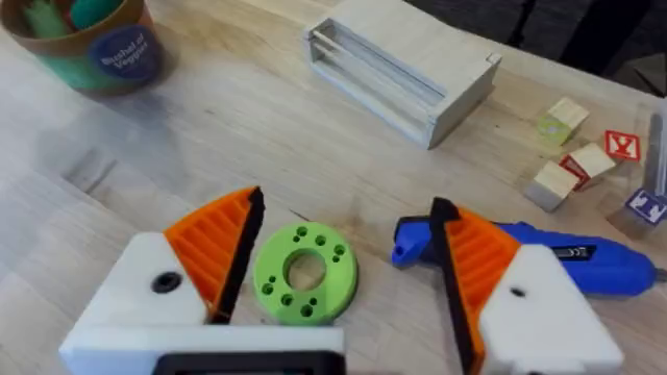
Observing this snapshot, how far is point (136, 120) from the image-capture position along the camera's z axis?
0.439 m

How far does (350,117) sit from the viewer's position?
42.6 centimetres

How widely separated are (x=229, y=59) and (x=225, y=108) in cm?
7.9

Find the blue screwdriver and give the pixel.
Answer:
(568,258)

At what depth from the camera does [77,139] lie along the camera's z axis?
0.429 meters

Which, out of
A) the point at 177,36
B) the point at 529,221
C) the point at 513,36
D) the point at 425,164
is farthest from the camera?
the point at 513,36

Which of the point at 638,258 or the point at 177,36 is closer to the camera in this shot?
the point at 638,258

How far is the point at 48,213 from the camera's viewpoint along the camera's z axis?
38.6 cm

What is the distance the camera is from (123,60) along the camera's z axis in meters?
0.416

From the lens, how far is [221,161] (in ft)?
1.329

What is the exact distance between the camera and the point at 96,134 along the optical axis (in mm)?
430

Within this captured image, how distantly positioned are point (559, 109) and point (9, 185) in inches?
22.61

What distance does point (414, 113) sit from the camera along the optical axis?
403mm

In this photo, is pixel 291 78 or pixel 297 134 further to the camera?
pixel 291 78

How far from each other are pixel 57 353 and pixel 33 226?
0.439ft

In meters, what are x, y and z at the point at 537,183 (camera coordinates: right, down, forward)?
(0.181, 0.002, 0.346)

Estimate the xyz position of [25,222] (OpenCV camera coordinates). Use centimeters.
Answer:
(-31.4, 4.1, 38.2)

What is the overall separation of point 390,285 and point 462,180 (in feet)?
0.425
